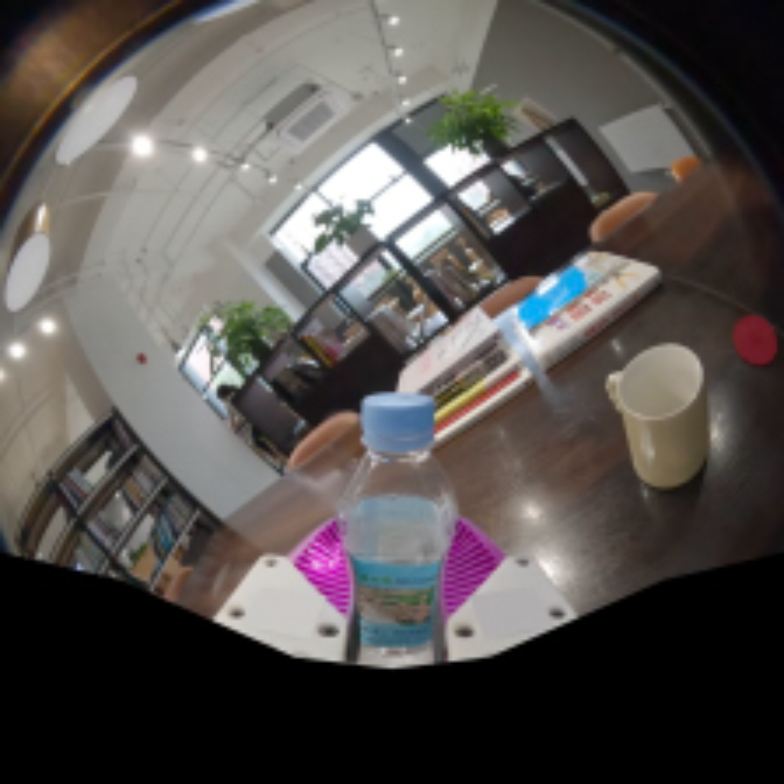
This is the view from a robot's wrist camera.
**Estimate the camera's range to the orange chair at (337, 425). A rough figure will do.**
Around 1037 mm.

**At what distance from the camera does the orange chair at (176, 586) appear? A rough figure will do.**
Around 1112 mm.

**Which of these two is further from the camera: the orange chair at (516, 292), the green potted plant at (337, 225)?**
The green potted plant.

